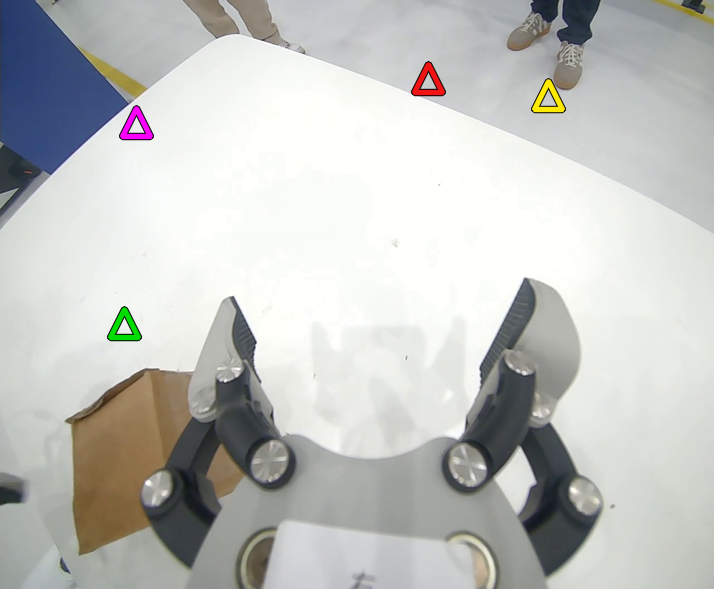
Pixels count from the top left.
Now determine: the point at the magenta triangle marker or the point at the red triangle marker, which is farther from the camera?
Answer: The point at the red triangle marker
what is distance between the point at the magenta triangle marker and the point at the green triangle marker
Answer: Around 337 millimetres
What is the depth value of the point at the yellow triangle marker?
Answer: Around 1185 millimetres
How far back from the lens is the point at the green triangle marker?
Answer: Around 261 millimetres
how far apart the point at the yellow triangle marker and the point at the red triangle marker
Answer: Around 565 millimetres
